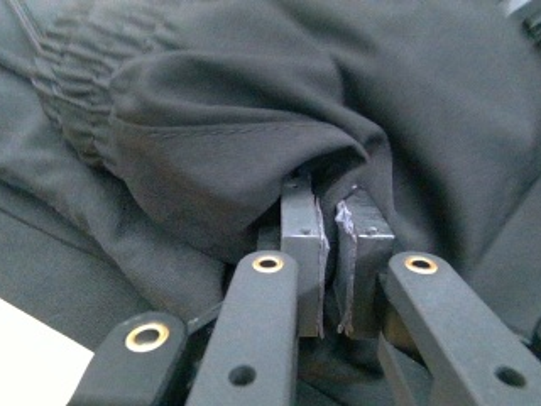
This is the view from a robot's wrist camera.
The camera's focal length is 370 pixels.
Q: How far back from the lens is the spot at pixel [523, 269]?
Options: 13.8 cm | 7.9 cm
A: 13.8 cm
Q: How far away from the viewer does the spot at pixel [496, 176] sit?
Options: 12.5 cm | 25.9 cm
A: 12.5 cm
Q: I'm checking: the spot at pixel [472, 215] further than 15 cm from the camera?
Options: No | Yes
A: No
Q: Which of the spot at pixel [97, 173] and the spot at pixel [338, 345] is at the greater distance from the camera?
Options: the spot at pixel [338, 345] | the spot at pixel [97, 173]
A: the spot at pixel [97, 173]
